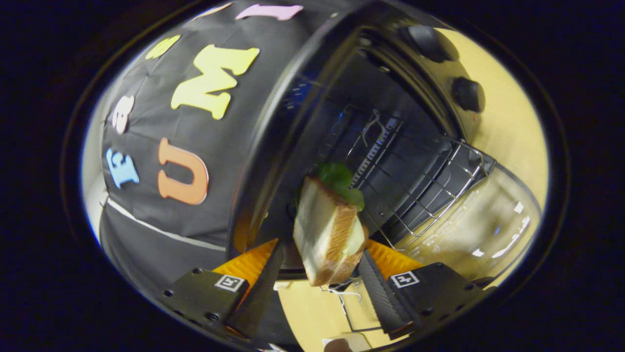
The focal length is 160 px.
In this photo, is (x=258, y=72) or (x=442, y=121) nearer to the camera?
(x=442, y=121)

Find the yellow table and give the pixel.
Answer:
(512, 132)

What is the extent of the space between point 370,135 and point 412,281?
18.8 centimetres

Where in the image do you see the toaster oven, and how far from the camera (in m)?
(390,88), 0.087 m

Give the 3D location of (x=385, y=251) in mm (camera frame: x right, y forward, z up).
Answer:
(54, 105, -61)

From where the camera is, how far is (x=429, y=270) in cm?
6.0

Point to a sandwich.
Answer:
(328, 234)

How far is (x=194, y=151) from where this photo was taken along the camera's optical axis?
1.662ft

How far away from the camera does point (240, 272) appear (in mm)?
78

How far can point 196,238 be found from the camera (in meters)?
0.687

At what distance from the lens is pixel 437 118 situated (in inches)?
3.44

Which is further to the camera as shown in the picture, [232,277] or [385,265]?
[385,265]

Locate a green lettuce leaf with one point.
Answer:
(342, 182)

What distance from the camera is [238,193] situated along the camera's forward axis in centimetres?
8.3

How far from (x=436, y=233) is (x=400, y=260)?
0.094 metres

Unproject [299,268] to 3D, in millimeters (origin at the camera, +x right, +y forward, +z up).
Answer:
(-23, 179, -128)

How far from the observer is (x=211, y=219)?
25.92 inches

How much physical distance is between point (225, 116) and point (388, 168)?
582 mm

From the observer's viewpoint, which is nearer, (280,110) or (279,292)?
(280,110)

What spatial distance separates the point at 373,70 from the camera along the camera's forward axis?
0.072 metres

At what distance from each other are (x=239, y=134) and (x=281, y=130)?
22.23 inches
